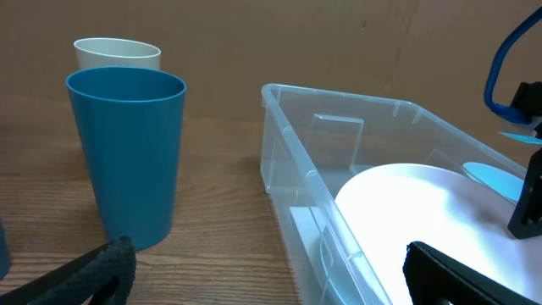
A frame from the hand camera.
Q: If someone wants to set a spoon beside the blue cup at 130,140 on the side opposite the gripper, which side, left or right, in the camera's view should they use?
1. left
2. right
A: 1
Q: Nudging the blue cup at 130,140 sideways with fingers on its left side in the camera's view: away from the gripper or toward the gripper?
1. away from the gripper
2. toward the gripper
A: 2
